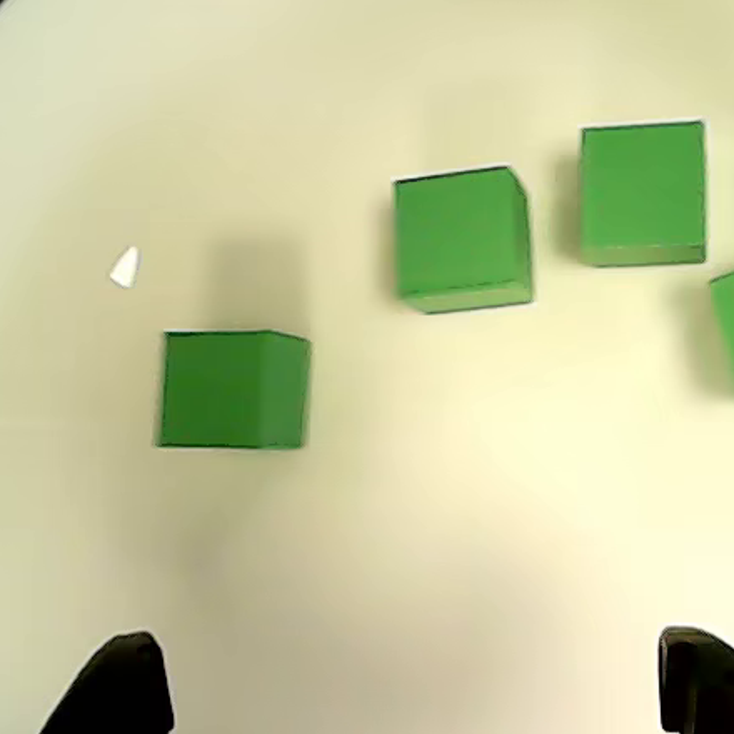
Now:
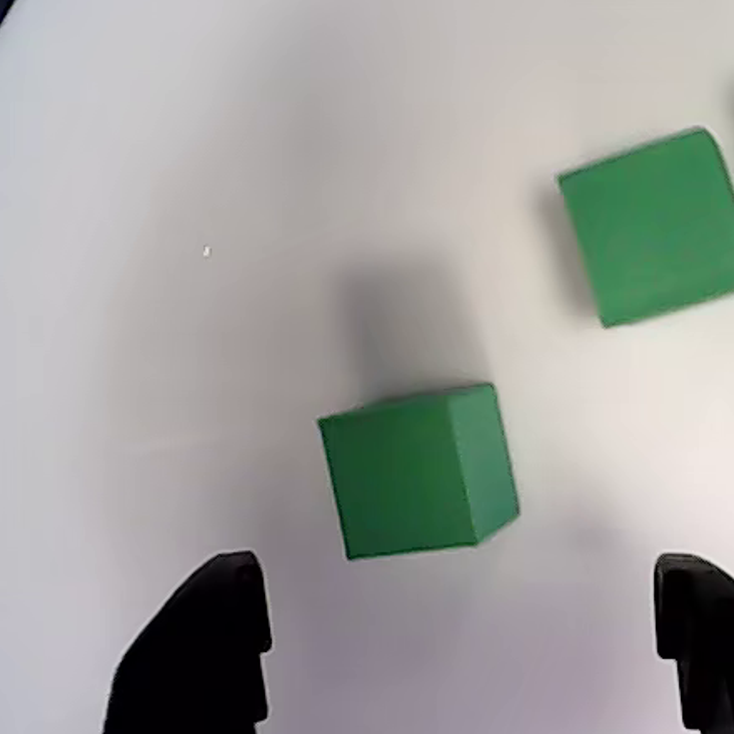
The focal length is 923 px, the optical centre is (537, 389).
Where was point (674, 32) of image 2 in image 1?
[515, 96]
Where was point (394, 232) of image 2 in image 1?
[266, 210]
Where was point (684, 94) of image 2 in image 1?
[509, 145]
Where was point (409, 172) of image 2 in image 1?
[288, 166]
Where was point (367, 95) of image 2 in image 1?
[273, 100]
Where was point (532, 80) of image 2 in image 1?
[398, 114]
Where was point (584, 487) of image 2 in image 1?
[364, 436]
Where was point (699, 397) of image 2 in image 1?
[467, 382]
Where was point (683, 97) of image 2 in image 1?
[508, 148]
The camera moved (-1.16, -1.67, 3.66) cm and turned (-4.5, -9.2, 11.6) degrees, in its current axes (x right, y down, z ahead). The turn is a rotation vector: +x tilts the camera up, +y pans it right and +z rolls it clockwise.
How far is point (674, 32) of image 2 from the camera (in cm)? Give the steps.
Match in image 1: (515, 96)
Lens distortion: too large to triangulate
Depth ≈ 13.4 cm
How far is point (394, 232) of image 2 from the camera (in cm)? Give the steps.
Match in image 1: (266, 210)
Lens distortion: too large to triangulate
Depth ≈ 14.9 cm
